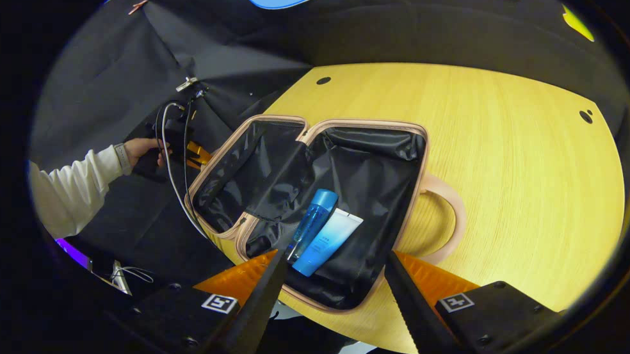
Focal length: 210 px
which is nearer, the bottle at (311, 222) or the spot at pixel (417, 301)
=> the spot at pixel (417, 301)
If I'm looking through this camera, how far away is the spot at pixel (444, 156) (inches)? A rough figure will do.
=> 12 in
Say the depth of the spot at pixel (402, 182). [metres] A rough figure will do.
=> 0.31 m
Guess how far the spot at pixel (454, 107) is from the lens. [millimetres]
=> 348 mm
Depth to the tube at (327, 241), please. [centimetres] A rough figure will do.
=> 29 cm
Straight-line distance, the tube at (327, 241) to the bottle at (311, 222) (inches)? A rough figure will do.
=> 2 in
